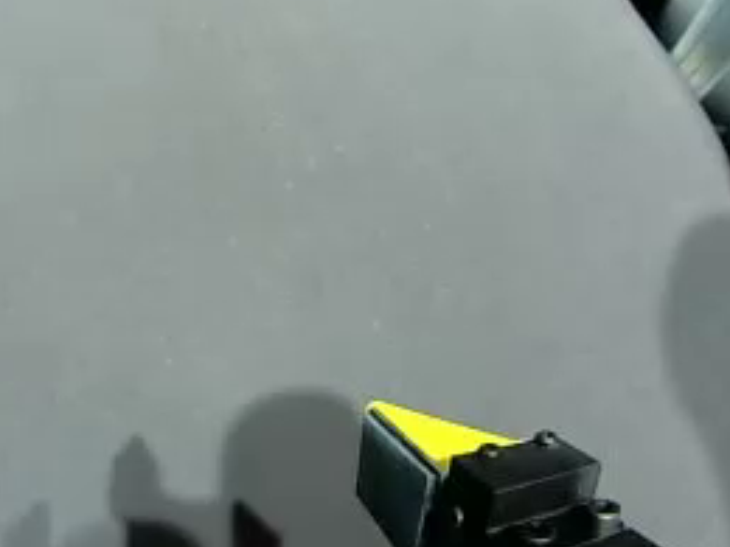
please estimate depth for point 195,528
Say it as you would aloud.
Answer:
twenty-five centimetres
Q: distance between point 287,231 and point 299,374? Say it as you would aloud.
Answer:
eight centimetres
what is distance between point 68,211 and point 133,1
Say it as you would aloud.
Answer:
sixteen centimetres
